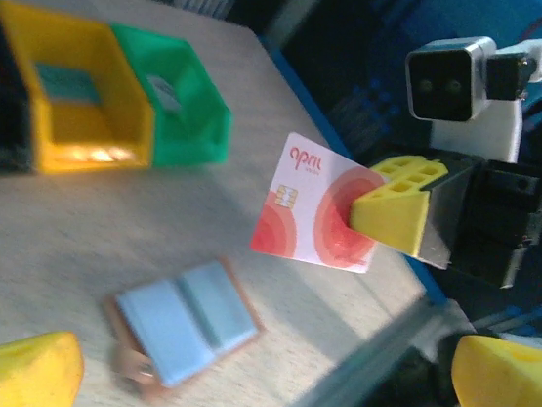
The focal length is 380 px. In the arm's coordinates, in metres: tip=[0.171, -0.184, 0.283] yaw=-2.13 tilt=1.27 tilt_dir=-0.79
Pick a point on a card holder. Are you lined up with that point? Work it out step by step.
Card holder: at (183, 319)
Spot straight below the gripper: below the picture
Gap right in the picture ~ 0.087 m
Gap up in the picture ~ 0.137 m
Picture right, in the arm's axes = (cos(yaw), sin(yaw)) = (cos(-2.13), sin(-2.13)) = (-0.531, -0.848)
Picture up, in the arm's axes = (-sin(yaw), cos(yaw)) = (0.848, -0.531)
Move = gap right * picture right + gap up * picture up = 0.087 * (-0.531, -0.848) + 0.137 * (0.848, -0.531) = (0.070, -0.147) m
New position = tip + move = (0.171, -0.184) + (0.070, -0.147) = (0.241, -0.331) m
Distance to move = sqrt(0.070**2 + (-0.147)**2) = 0.163 m
Lined up (within 0.02 m)? 0.163 >= 0.02, so no
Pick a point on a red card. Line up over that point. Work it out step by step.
Red card: at (305, 217)
Spot straight below the gripper: below the picture
Gap right in the picture ~ 0.038 m
Gap up in the picture ~ 0.082 m
Picture right, in the arm's axes = (cos(yaw), sin(yaw)) = (cos(-2.13), sin(-2.13)) = (-0.531, -0.848)
Picture up, in the arm's axes = (-sin(yaw), cos(yaw)) = (0.848, -0.531)
Move = gap right * picture right + gap up * picture up = 0.038 * (-0.531, -0.848) + 0.082 * (0.848, -0.531) = (0.049, -0.076) m
New position = tip + move = (0.171, -0.184) + (0.049, -0.076) = (0.220, -0.260) m
Distance to move = sqrt(0.049**2 + (-0.076)**2) = 0.090 m
Lined up to begin with (within 0.02 m)? 0.090 >= 0.02, so no
